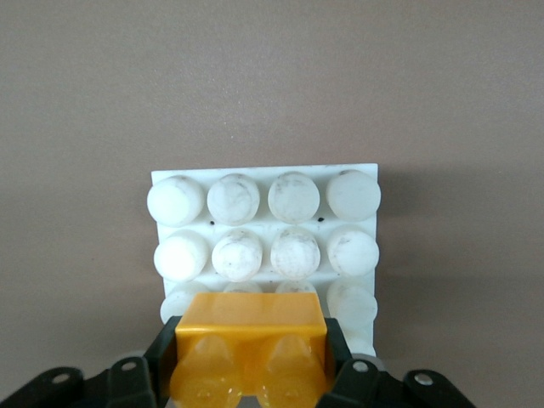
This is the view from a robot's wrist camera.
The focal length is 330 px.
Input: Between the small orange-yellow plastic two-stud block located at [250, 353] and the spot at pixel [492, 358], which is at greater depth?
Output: spot at pixel [492, 358]
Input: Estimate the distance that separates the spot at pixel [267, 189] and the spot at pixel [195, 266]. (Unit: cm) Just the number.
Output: 5.9
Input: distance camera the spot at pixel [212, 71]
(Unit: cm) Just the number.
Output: 17.8
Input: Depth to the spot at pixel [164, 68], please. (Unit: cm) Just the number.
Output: 17.8
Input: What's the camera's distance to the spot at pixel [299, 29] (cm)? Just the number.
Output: 17.4
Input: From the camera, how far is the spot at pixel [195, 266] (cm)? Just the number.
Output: 18.4
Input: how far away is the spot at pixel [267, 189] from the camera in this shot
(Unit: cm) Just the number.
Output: 18.9
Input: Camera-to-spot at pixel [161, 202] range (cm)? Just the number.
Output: 17.4
